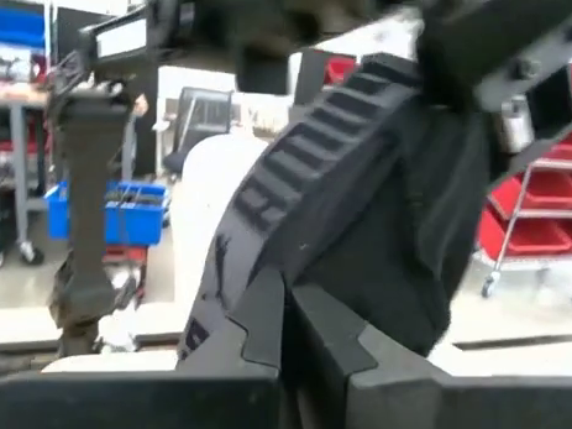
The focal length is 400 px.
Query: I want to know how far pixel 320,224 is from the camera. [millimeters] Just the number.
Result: 116
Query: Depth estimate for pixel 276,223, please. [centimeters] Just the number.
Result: 11.4
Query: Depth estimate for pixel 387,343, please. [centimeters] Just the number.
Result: 6.8
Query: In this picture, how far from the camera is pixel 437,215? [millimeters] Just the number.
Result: 129
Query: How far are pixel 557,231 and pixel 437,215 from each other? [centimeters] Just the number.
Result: 337.9
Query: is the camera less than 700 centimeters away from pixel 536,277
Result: yes
